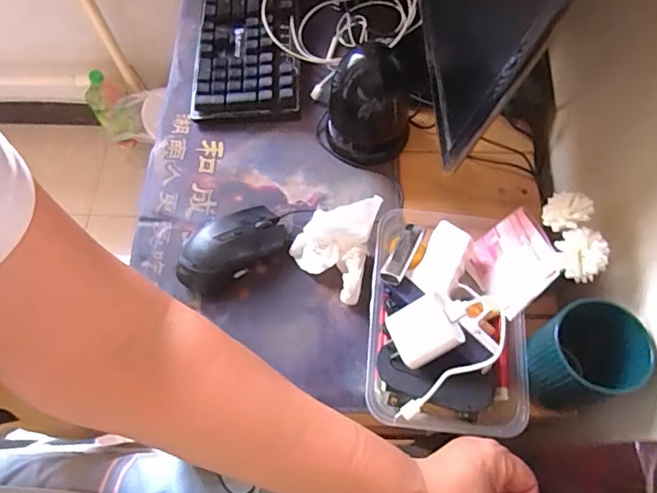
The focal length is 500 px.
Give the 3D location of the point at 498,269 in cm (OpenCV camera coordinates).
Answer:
(16.6, 2.2, 48.6)

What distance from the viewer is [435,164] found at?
0.59 meters

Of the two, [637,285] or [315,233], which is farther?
[315,233]

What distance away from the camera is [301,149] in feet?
1.93

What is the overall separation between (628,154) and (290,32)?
1.434ft

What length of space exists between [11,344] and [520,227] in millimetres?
407

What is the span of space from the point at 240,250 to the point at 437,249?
195 millimetres

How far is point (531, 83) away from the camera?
535 mm

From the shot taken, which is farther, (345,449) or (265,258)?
(265,258)

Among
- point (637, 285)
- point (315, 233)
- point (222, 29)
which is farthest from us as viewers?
point (222, 29)

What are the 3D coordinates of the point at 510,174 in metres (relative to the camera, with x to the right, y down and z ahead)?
(0.212, -0.084, 0.577)

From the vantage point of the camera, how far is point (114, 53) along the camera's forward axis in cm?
110.5

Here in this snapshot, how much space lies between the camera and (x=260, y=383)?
1.056 feet

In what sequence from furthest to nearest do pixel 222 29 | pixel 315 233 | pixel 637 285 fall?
pixel 222 29 → pixel 315 233 → pixel 637 285

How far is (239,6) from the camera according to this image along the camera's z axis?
0.64 meters

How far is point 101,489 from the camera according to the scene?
1.997 ft

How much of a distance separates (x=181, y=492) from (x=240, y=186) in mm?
373

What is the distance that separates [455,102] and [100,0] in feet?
2.81

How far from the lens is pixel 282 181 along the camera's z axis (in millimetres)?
570

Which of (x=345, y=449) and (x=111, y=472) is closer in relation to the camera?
(x=345, y=449)

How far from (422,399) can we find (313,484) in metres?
0.13

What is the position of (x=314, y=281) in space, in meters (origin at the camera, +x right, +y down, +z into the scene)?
(-0.014, 0.036, 0.521)

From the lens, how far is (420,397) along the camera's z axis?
41.3 centimetres
